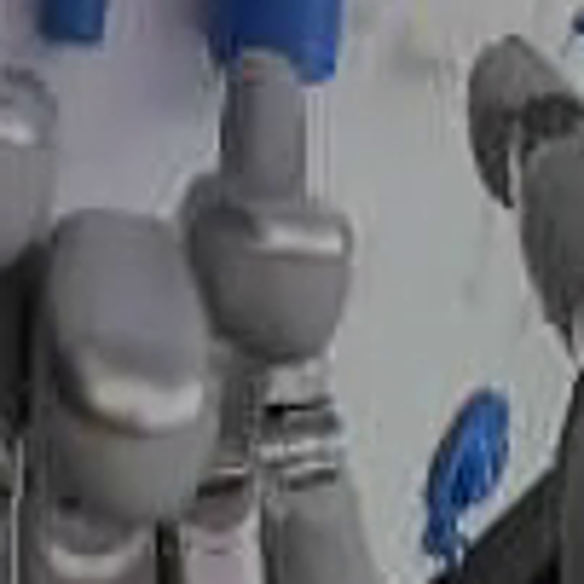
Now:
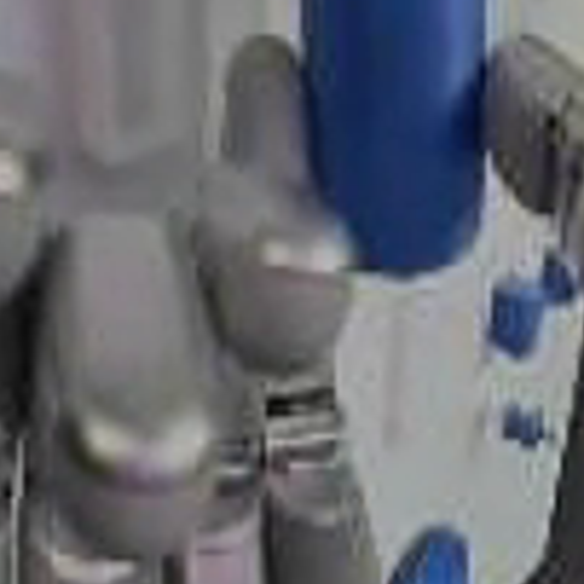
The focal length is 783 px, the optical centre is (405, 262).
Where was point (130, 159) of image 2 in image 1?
[365, 30]
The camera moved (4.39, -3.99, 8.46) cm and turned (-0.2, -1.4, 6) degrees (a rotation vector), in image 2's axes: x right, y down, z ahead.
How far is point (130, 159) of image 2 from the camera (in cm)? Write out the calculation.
Match in image 1: (365, 30)
Lens distortion: too large to triangulate
Estimated depth ≈ 15.4 cm
